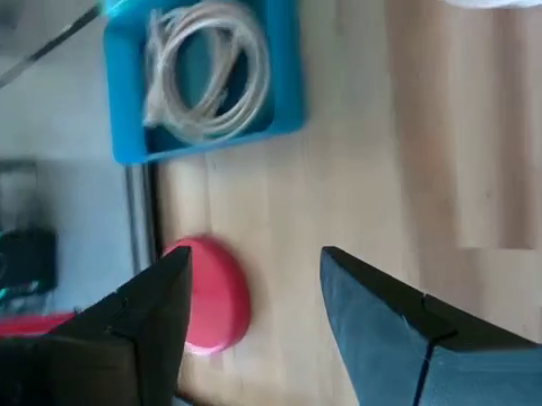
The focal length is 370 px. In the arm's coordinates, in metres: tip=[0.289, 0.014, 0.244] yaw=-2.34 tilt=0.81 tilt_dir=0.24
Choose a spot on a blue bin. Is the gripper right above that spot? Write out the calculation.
Blue bin: at (143, 144)
Spot straight below the gripper: (439, 240)
Error right in the picture ≈ -0.351 m
Error up in the picture ≈ 0.122 m
Picture right, in the arm's axes = (cos(yaw), sin(yaw)) = (cos(-2.34), sin(-2.34)) = (-0.696, -0.718)
Picture up, in the arm's axes = (-sin(yaw), cos(yaw)) = (0.718, -0.696)
Move = error right * picture right + error up * picture up = -0.351 * (-0.696, -0.718) + 0.122 * (0.718, -0.696) = (0.332, 0.167) m
New position = tip + move = (0.289, 0.014) + (0.332, 0.167) = (0.621, 0.181) m
Distance to move = sqrt(0.332^2 + 0.167^2) = 0.372 m
Lined up (within 0.02 m)? 0.372 >= 0.02, so no
